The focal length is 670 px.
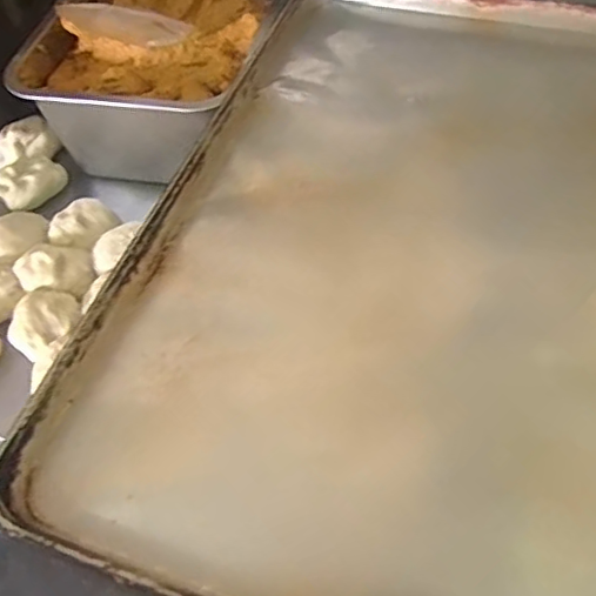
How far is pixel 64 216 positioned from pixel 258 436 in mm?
385

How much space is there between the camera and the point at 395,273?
0.509 meters

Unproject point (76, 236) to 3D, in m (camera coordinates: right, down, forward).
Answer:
(-0.228, -0.066, 0.710)

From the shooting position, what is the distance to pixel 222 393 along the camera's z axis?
0.475 m

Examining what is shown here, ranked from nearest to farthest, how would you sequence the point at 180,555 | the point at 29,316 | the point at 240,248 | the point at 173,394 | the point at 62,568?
the point at 180,555 → the point at 173,394 → the point at 240,248 → the point at 29,316 → the point at 62,568

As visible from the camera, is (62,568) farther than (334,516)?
Yes

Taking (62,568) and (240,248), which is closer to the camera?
(240,248)

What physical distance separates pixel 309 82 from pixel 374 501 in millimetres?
399

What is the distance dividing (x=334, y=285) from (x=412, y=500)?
6.34 inches

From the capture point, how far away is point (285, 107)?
0.639 metres

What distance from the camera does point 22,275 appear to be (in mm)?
685

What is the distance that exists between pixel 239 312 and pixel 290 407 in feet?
0.283

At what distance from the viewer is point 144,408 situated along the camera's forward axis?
475 mm

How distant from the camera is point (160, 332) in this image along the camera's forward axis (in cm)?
50.7

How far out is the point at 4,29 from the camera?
0.789 m

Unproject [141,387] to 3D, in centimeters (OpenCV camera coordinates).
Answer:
(-10.7, 5.9, 48.3)

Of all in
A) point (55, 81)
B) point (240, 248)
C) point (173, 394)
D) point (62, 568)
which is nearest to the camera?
point (173, 394)

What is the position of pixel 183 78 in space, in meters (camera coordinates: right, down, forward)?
(-0.122, -0.237, 0.705)

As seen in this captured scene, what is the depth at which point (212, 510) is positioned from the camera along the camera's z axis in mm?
438

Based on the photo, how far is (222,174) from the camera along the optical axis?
0.585 meters

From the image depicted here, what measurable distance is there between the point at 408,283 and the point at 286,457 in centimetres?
15.5

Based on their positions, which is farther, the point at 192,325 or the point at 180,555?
the point at 192,325

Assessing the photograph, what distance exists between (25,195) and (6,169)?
1.60 inches
